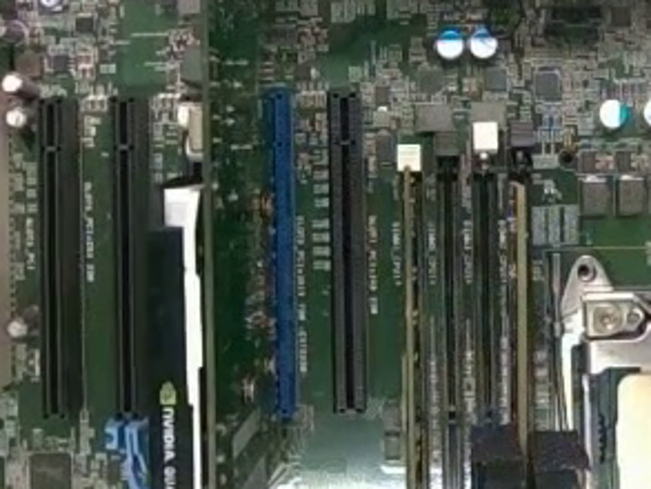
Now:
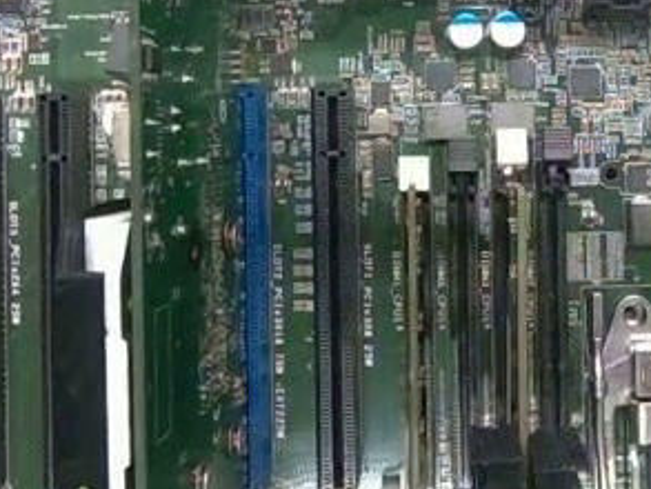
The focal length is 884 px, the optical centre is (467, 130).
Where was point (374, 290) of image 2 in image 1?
[377, 252]
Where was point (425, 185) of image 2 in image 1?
[418, 167]
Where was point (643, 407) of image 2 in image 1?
[593, 345]
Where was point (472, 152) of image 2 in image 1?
[455, 141]
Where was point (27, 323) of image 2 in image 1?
[101, 280]
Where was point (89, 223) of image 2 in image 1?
[168, 192]
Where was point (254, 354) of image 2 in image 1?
[282, 303]
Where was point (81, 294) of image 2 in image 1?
[165, 241]
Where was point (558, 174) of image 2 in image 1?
[524, 158]
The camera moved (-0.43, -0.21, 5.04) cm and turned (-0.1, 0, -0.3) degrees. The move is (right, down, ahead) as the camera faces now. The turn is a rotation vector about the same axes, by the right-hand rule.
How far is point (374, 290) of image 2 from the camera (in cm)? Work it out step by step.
Same point in image 1: (377, 252)
Lens distortion: small
Corrected for the turn = (377, 252) rotated by (0.1, 0, 0.3) degrees = (376, 250)
Shift in y = 250 - 290 = -40 px
Pixels from centre = 250 - 130 = 120 px
Depth = (focal length · move down - pixels from centre · move ahead) / shift = (884 · (-0.21) - 120 · 5.04) / (-40) = (-185.64 - 604.8) / (-40) = -790.44 / (-40) = 19.8 cm
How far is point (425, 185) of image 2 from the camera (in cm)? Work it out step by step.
Same point in image 1: (418, 167)
Lens distortion: small
Corrected for the turn = (418, 167) rotated by (0.1, 0, 0.3) degrees = (418, 165)
Shift in y = 165 - 185 = -20 px
Pixels from centre = 165 - 130 = 35 px
Depth = (focal length · move down - pixels from centre · move ahead) / shift = (884 · (-0.21) - 35 · 5.04) / (-20) = (-185.64 - 176.4) / (-20) = -362.04 / (-20) = 18.1 cm
